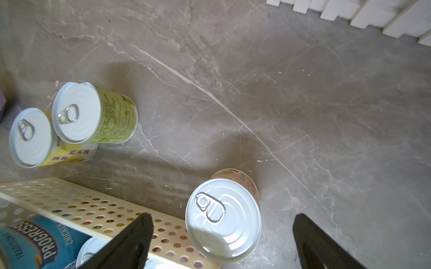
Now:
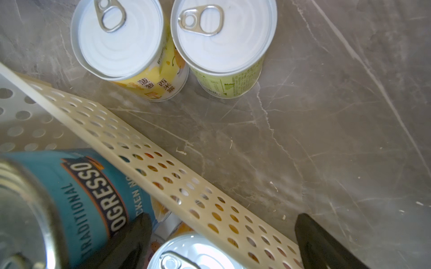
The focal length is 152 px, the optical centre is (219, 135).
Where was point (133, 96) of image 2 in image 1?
[72, 163]
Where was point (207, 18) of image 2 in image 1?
[70, 113]
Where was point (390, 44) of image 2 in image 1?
[206, 65]
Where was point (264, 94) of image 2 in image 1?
[145, 129]
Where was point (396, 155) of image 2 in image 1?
[234, 134]
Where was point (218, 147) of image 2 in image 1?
[129, 175]
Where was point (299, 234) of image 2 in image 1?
on the gripper
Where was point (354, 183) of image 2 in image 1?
[215, 165]
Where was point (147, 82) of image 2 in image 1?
[59, 157]
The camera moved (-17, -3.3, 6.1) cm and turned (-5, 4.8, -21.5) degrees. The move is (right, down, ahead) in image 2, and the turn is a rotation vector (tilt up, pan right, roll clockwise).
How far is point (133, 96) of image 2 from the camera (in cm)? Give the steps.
Match in image 1: (72, 163)
Lens distortion: small
Without the rotation = (72, 163) rotated by (5, -4.8, 21.5) degrees = (47, 88)
Shift in x = 47 − 133 = -86 px
Pixels from centre = 47 − 219 = -172 px
Depth = (focal length × move right − pixels from centre × move ahead) / shift = (152 × (-17) − (-172) × 6.1) / (-86) = (-2584 − (-1049.2)) / (-86) = -1534.8 / (-86) = 17.8 cm
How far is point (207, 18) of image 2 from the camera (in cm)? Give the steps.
Match in image 1: (70, 113)
Lens distortion: small, but non-square pixels can throw off triangulation
Estimated depth ≈ 11.0 cm
